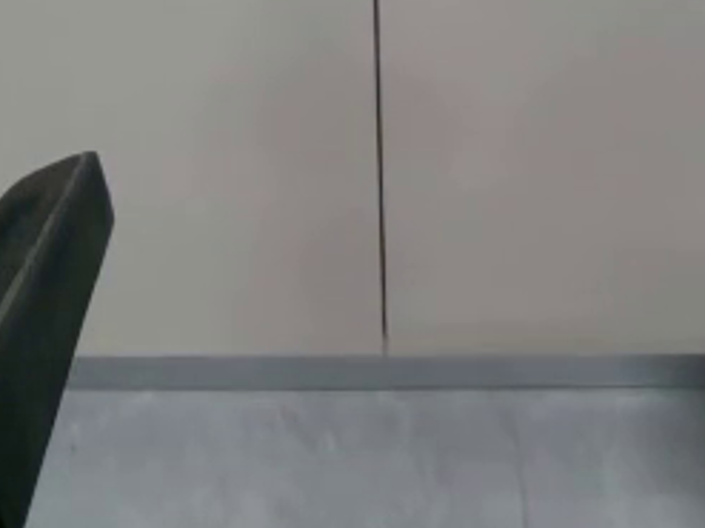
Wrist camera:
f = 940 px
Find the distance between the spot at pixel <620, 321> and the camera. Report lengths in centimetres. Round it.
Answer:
Approximately 81 centimetres.
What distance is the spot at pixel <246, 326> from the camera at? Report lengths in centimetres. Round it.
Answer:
Approximately 83 centimetres.
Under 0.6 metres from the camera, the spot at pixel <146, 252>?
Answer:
No.
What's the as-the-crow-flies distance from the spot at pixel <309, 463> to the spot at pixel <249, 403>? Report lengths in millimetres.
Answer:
Approximately 92 millimetres.
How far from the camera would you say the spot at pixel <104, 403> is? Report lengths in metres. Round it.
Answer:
Approximately 0.98 metres.
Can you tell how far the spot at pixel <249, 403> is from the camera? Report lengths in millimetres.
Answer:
Approximately 965 millimetres.
